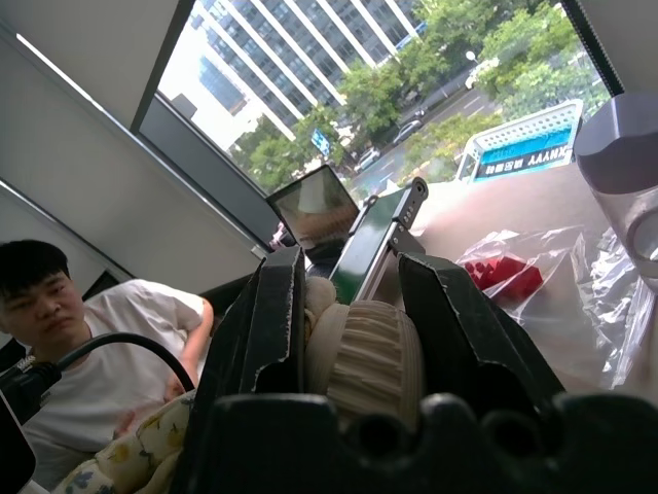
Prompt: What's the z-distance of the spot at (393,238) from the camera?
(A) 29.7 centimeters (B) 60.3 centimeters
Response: (B) 60.3 centimeters

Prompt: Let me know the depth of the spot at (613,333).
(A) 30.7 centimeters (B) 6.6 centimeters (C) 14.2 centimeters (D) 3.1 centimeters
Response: (A) 30.7 centimeters

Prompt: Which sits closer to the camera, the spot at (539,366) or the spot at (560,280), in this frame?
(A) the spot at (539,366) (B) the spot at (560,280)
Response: (A) the spot at (539,366)

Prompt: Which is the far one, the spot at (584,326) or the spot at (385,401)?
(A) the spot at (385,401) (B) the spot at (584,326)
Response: (B) the spot at (584,326)

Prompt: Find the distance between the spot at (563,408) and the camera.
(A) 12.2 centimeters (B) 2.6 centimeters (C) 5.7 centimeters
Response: (C) 5.7 centimeters

